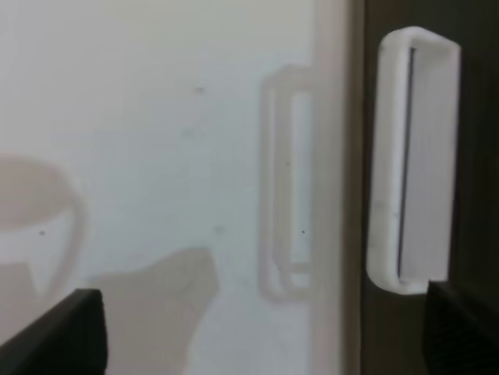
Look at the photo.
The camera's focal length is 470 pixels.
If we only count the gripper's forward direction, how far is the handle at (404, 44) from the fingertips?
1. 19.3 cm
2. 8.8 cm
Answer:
2
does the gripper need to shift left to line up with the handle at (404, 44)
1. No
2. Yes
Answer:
1
